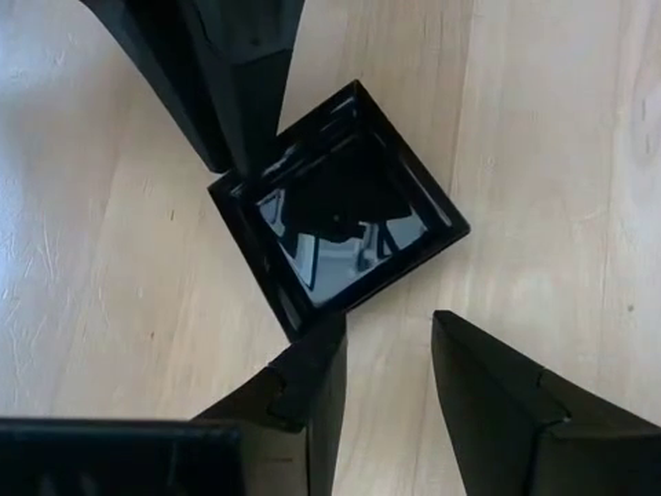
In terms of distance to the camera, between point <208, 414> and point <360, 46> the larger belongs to point <360, 46>.
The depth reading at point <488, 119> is 149 mm.
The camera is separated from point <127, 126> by 194 mm.
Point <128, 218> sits 184 mm from the camera.
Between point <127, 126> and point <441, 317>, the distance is 163 mm.
